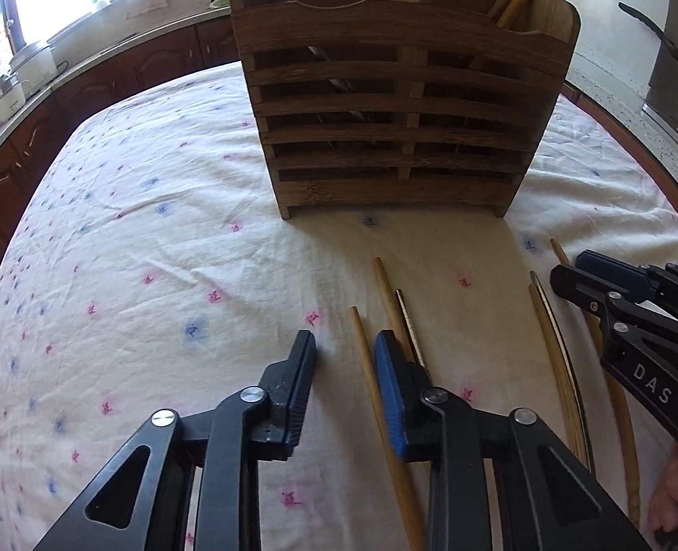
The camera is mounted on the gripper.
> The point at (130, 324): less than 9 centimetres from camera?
No
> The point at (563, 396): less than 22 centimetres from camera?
Yes
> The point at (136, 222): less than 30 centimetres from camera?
Yes
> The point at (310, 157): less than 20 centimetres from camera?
Yes
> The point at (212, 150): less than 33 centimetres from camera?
Yes
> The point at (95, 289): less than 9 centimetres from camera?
No
